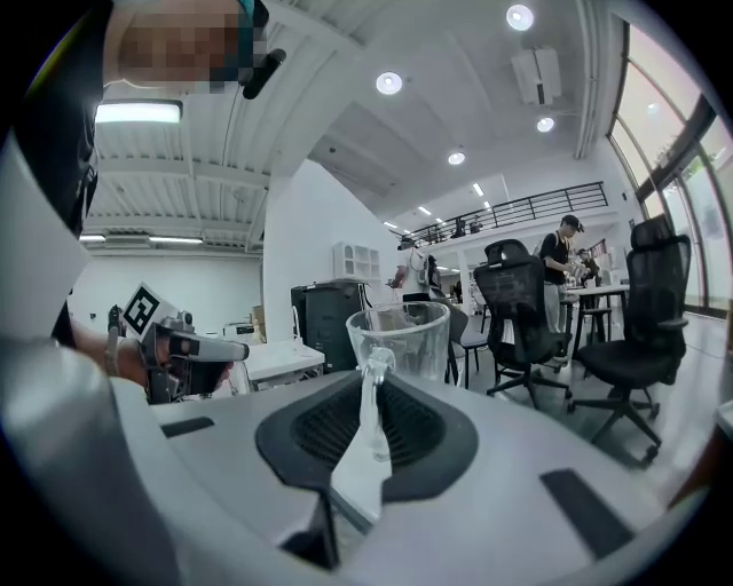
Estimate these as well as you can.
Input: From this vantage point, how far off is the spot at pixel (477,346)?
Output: about 1.23 metres
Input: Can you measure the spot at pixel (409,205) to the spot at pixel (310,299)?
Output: about 6.13 metres
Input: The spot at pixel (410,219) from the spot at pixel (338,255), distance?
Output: about 5.14 metres
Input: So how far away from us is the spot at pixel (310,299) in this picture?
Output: about 1.69 metres
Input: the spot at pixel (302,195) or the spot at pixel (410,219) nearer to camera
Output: the spot at pixel (302,195)
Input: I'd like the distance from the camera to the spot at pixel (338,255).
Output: about 3.00 metres
